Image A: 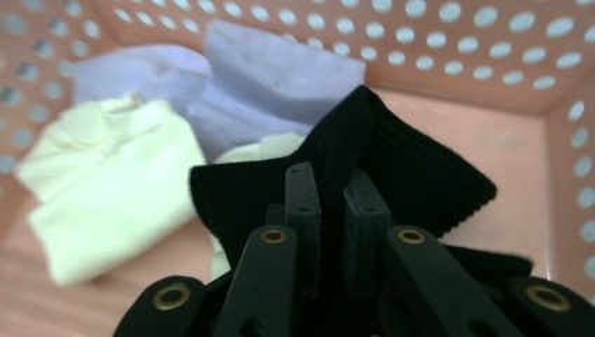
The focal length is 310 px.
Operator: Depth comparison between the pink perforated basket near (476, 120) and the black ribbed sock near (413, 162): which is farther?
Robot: Of the pink perforated basket near (476, 120) and the black ribbed sock near (413, 162), the more distant from the viewpoint is the pink perforated basket.
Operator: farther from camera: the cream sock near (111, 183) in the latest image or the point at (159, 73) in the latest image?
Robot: Depth comparison of the cream sock near (111, 183) in the latest image and the point at (159, 73) in the latest image: the farther is the point at (159, 73) in the latest image.
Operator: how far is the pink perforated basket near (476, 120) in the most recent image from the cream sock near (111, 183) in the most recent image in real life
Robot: The cream sock near (111, 183) in the most recent image and the pink perforated basket near (476, 120) in the most recent image are 190 millimeters apart.
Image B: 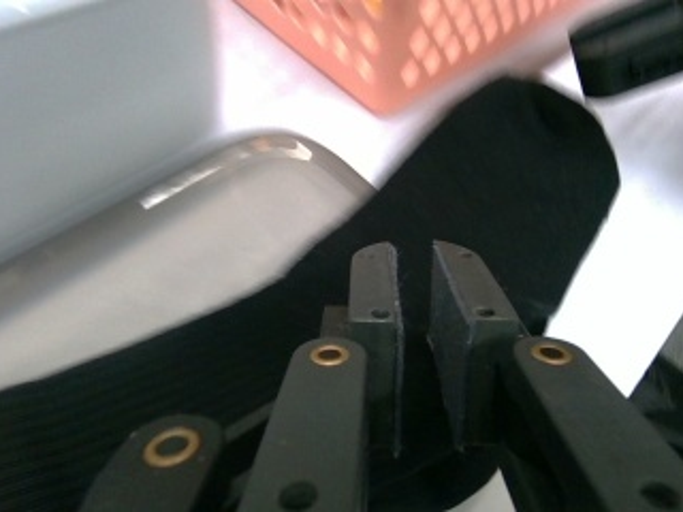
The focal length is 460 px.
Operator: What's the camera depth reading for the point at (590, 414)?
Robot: As far as I can tell, the point at (590, 414) is 55 millimeters from the camera.
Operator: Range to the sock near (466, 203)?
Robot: The estimated depth of the sock near (466, 203) from the camera is 187 millimeters.
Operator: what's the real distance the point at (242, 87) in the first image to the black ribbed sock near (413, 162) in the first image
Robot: The vector from the point at (242, 87) in the first image to the black ribbed sock near (413, 162) in the first image has a length of 88 millimeters.
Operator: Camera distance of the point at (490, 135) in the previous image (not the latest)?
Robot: The range from the camera to the point at (490, 135) in the previous image (not the latest) is 166 millimeters.
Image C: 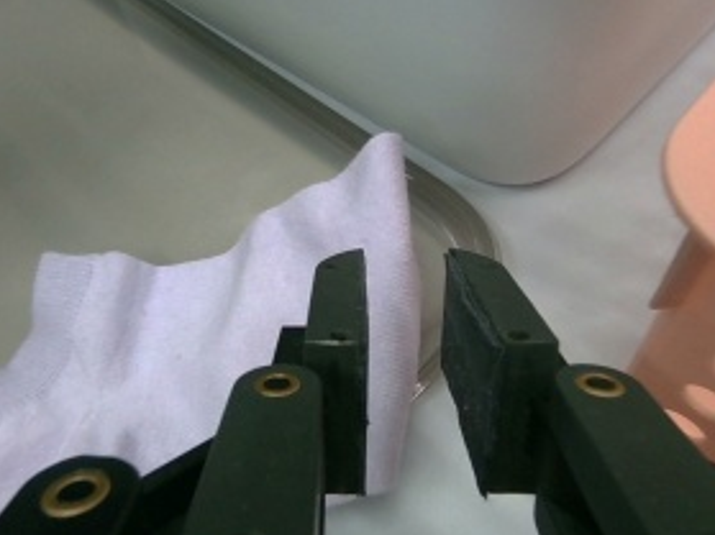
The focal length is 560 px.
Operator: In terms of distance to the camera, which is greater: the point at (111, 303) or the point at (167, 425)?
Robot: Of the point at (111, 303) and the point at (167, 425), the one farther from the camera is the point at (111, 303).
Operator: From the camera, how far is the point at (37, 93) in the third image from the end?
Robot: The distance from the camera to the point at (37, 93) in the third image from the end comes out to 158 millimeters.
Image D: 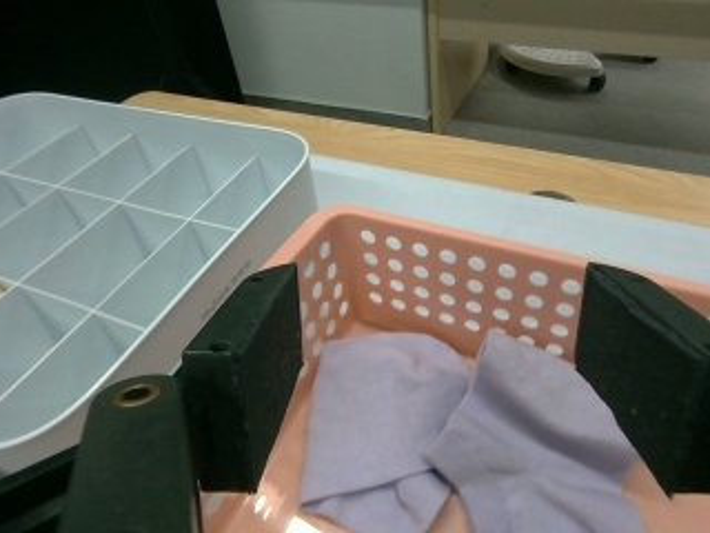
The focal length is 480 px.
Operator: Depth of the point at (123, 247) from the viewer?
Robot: The camera is separated from the point at (123, 247) by 347 millimeters.
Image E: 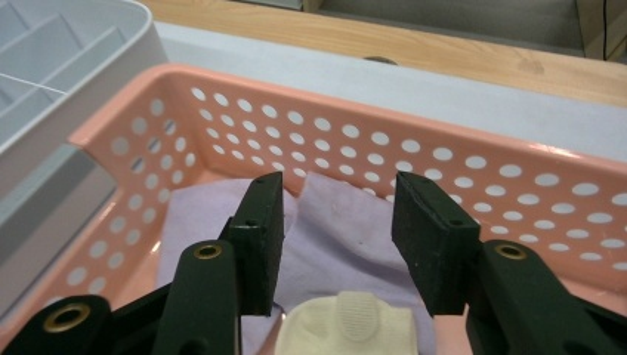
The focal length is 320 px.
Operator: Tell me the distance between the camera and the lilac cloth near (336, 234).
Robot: The z-distance from the camera to the lilac cloth near (336, 234) is 164 millimeters.
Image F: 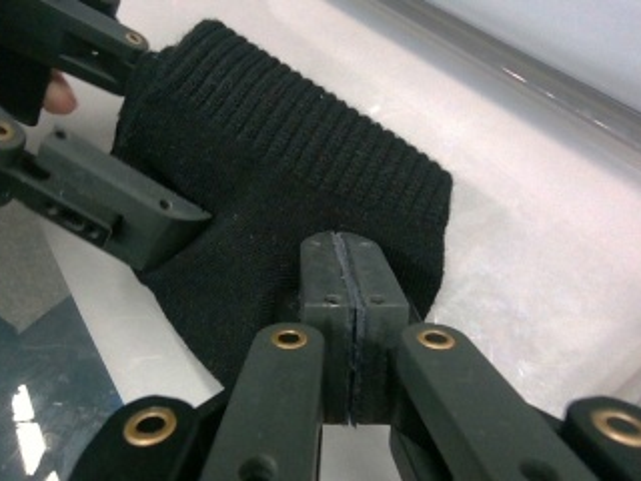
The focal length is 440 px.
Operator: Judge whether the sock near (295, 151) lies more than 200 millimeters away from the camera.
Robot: No.
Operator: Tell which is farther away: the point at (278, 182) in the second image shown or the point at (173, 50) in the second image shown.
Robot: In terms of distance to the camera, between the point at (278, 182) in the second image shown and the point at (173, 50) in the second image shown the larger belongs to the point at (278, 182) in the second image shown.
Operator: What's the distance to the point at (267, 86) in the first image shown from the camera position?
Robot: As far as I can tell, the point at (267, 86) in the first image shown is 147 millimeters from the camera.
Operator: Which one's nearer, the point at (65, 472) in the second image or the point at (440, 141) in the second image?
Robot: Of the point at (65, 472) in the second image and the point at (440, 141) in the second image, nearest the camera position is the point at (65, 472) in the second image.
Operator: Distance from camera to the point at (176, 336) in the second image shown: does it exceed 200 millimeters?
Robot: No.
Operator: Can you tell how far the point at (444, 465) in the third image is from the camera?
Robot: The photo places the point at (444, 465) in the third image at a depth of 136 millimeters.
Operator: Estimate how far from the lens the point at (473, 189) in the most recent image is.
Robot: As far as I can tell, the point at (473, 189) in the most recent image is 142 millimeters from the camera.
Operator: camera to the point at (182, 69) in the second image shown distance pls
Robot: The estimated depth of the point at (182, 69) in the second image shown from the camera is 158 millimeters.
